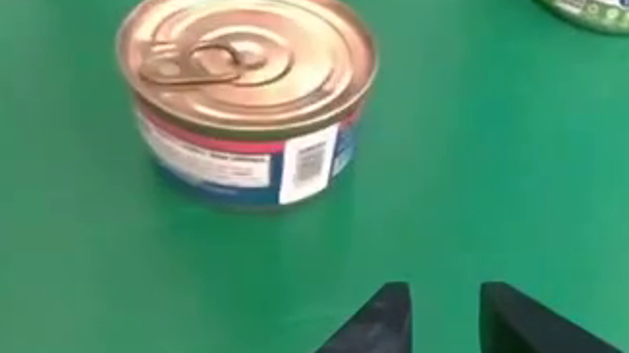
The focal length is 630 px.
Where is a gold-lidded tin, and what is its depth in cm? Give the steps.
Position in the image: (249, 91)
Edge pixels: (132, 90), (369, 90)
Apparent size = 369 − 132 = 237 px
Real size ≈ 7.2 cm
Distance from the camera = focal length × real size ÷ apparent size = 630 × 7.2 ÷ 237 = 19.1 cm
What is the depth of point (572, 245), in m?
0.23
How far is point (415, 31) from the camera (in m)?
0.31
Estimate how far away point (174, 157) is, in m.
0.20
